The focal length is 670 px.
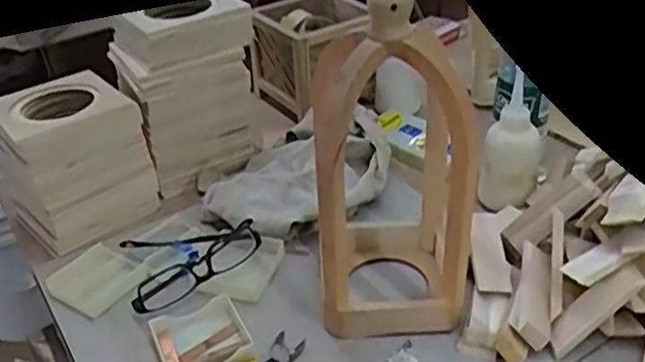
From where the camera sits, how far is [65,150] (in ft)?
2.177

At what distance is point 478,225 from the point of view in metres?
0.639

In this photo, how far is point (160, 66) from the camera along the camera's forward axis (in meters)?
0.711

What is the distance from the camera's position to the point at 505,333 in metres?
0.541

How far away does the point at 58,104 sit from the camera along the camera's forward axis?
0.851 meters

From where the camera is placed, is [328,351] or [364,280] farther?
[364,280]

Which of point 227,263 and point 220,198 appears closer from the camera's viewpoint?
point 227,263

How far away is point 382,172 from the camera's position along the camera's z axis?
742 mm

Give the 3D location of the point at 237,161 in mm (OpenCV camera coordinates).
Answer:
(-102, -23, 804)

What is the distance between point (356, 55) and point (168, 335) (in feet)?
0.961

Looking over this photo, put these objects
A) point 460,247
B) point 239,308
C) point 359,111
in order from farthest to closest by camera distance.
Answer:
point 359,111
point 239,308
point 460,247

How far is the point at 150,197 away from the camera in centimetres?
73.9

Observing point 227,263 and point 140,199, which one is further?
point 140,199

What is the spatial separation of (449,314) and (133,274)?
291 millimetres

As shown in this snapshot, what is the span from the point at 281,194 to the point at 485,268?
216mm

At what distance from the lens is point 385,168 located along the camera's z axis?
0.751 metres

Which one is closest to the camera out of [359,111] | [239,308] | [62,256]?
[239,308]

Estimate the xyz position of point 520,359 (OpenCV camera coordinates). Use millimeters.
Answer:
(162, 146, 545)

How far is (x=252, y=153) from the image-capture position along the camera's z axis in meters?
0.816

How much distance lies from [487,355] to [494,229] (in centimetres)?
13.3

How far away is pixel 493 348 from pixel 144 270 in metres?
0.321

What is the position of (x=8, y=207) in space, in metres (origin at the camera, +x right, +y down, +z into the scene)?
(-0.341, 0.029, 0.724)

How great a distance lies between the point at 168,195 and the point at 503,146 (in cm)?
37.1
